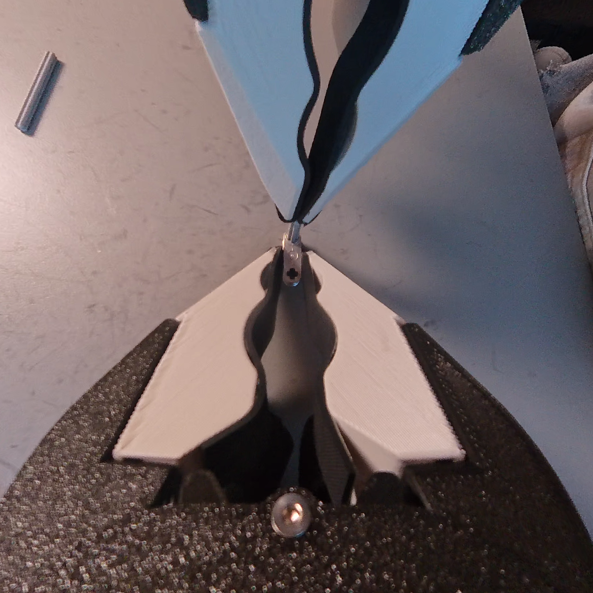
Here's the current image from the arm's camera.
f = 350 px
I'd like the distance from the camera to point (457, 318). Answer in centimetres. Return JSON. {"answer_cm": 16.0}
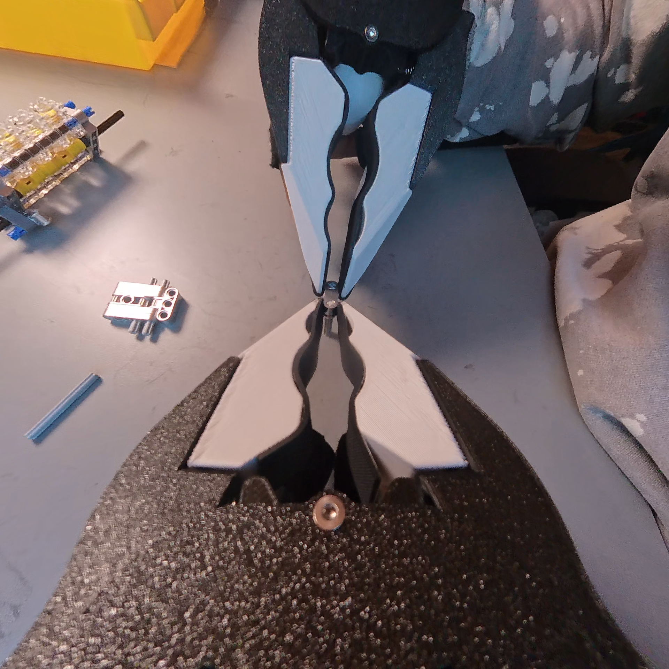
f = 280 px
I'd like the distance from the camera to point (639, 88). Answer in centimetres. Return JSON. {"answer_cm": 23.6}
